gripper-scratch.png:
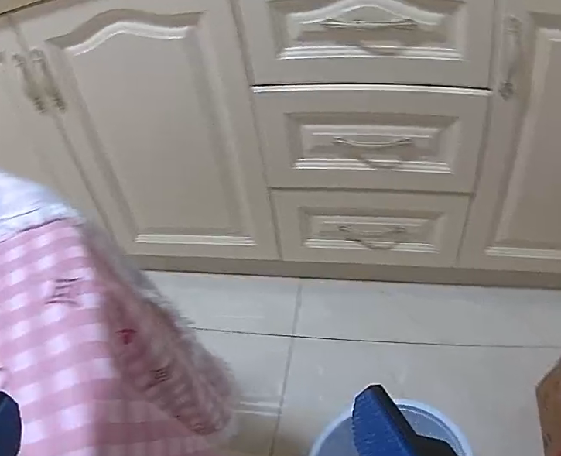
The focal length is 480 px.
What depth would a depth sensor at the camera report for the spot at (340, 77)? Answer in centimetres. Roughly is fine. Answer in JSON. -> {"estimate_cm": 75}
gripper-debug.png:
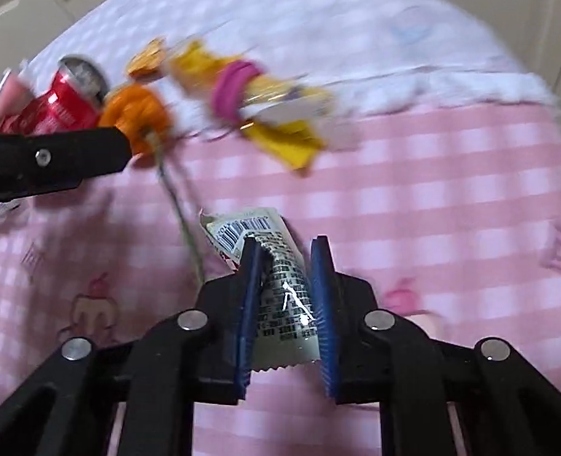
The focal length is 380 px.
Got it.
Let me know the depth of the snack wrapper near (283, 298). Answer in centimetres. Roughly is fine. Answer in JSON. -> {"estimate_cm": 12}
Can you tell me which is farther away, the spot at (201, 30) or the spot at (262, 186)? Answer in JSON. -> {"estimate": "spot at (201, 30)"}
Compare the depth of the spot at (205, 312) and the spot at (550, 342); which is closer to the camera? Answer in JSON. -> {"estimate": "spot at (205, 312)"}
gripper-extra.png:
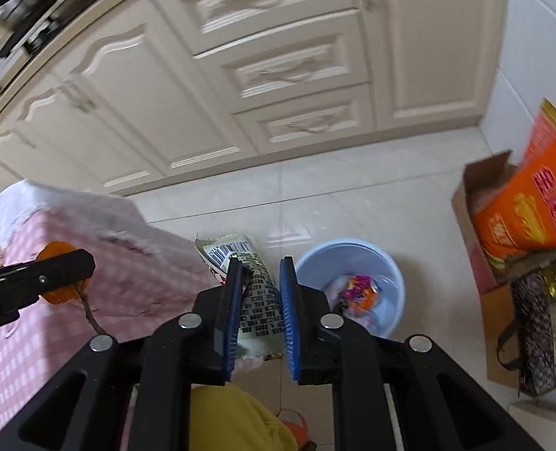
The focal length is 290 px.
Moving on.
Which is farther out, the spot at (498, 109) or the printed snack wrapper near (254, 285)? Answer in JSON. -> {"estimate": "spot at (498, 109)"}
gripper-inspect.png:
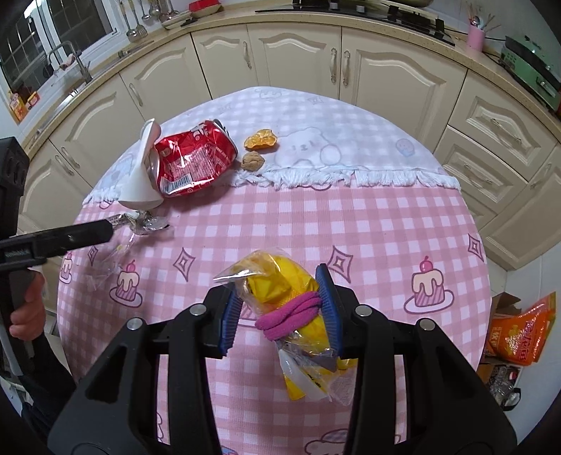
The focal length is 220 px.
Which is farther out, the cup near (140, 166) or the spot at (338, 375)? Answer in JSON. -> {"estimate": "cup near (140, 166)"}
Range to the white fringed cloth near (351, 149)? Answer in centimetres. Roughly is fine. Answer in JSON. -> {"estimate_cm": 23}
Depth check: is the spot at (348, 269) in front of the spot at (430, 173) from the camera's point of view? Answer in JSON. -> {"estimate": true}
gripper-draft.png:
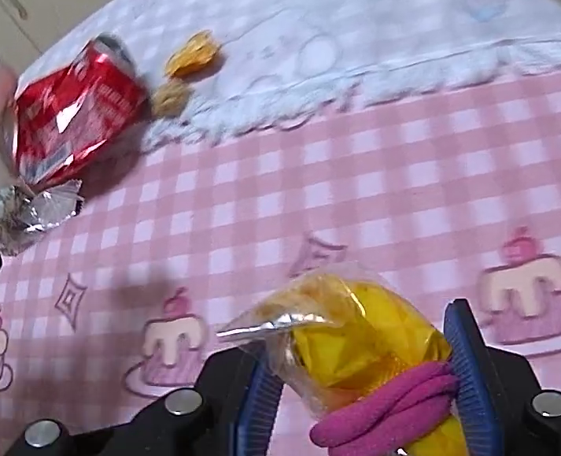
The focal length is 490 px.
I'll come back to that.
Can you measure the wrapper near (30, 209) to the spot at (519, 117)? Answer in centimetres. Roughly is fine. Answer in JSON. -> {"estimate_cm": 22}
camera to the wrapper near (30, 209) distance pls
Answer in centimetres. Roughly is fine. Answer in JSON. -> {"estimate_cm": 19}
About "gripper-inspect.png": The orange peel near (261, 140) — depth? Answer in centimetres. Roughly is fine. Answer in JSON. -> {"estimate_cm": 24}
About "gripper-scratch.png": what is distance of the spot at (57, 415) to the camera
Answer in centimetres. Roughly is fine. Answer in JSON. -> {"estimate_cm": 21}
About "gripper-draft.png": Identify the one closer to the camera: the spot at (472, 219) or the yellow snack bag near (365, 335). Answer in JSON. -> {"estimate": "yellow snack bag near (365, 335)"}
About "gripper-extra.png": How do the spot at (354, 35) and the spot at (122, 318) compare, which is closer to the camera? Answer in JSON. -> {"estimate": "spot at (122, 318)"}
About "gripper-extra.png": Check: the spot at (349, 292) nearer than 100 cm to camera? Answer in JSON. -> {"estimate": true}
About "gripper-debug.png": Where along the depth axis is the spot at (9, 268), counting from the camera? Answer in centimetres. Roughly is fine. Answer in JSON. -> {"estimate_cm": 22}
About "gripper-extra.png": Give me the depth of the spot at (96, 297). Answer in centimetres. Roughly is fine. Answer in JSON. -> {"estimate_cm": 29}
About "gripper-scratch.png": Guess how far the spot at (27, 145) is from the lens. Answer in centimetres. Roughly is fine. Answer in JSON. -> {"estimate_cm": 93}
